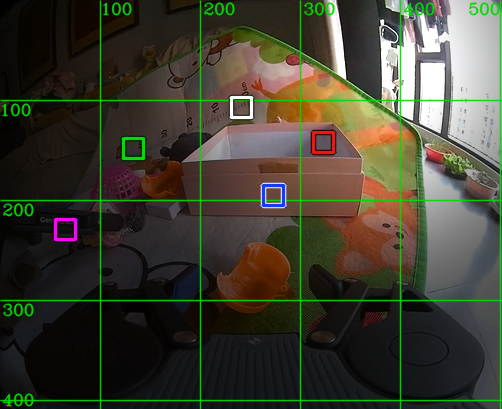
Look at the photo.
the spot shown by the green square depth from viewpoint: 71.0 cm
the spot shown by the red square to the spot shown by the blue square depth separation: 14.2 cm
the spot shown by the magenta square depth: 14.3 cm
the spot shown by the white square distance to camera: 56.6 cm
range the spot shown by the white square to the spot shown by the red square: 28.0 cm
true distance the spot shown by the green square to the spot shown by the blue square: 66.8 cm
